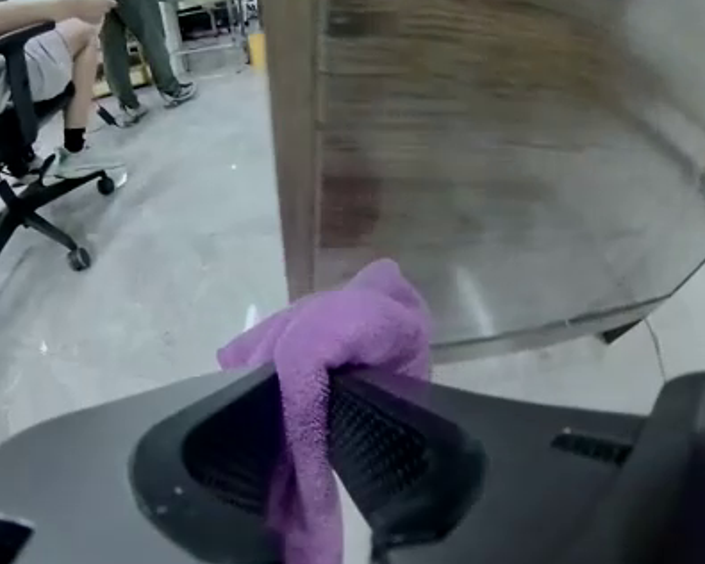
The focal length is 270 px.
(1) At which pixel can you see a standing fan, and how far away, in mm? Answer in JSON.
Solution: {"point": null, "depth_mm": null}
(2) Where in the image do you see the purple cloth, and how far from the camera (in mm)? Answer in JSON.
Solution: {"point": [345, 327], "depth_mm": 98}
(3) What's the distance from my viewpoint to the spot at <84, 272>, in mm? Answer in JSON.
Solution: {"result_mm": 517}
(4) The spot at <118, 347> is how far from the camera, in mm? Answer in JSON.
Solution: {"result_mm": 448}
